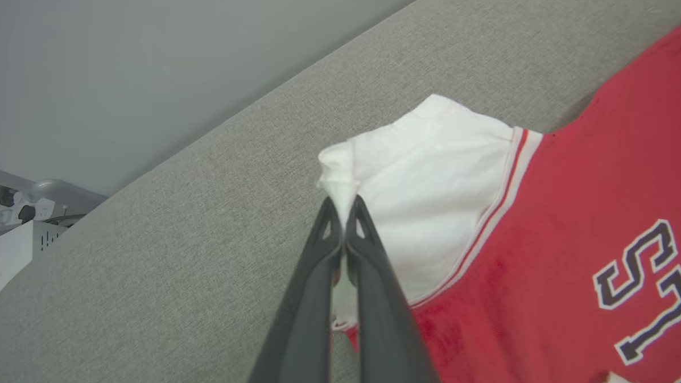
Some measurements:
Weighing the shirt seen at [585, 261] against the grey wall seen at [140, 62] for camera distance, the nearer is the shirt.
In this image, the depth of pixel [170, 177] is roughly 25 cm.
Measured in 3D, the distance from pixel [254, 22] to the grey wall seen at [140, 62] is 16 cm.
Between pixel [254, 22] and pixel [77, 374], the one closer to the camera is pixel [77, 374].
